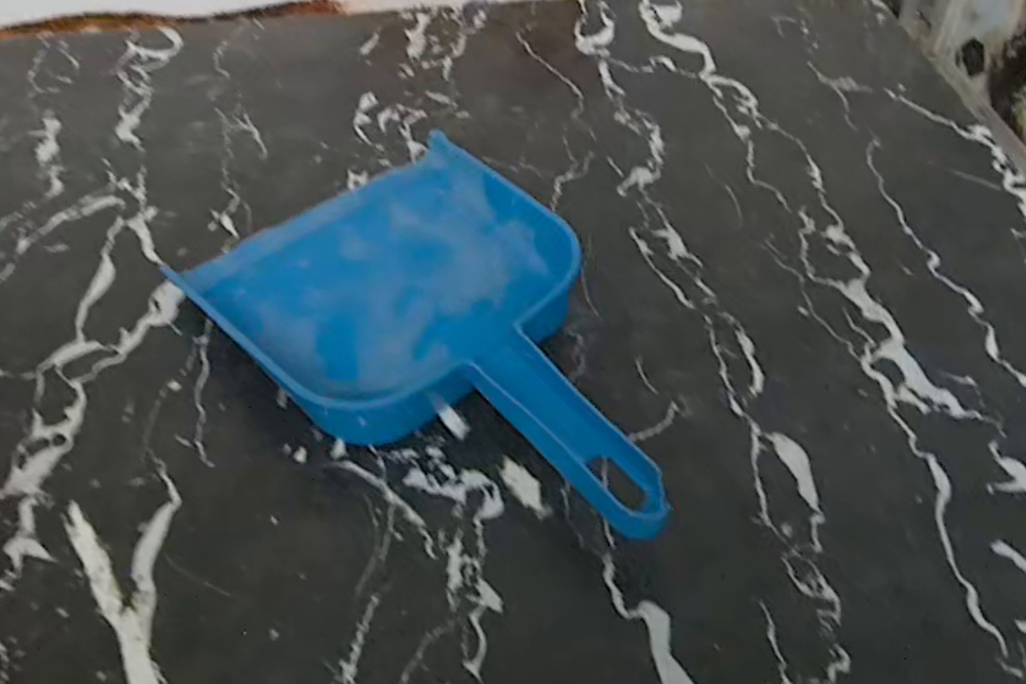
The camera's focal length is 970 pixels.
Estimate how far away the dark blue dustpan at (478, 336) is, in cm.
35.0
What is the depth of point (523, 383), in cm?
31.5
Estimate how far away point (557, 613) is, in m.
0.277
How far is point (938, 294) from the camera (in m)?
0.369
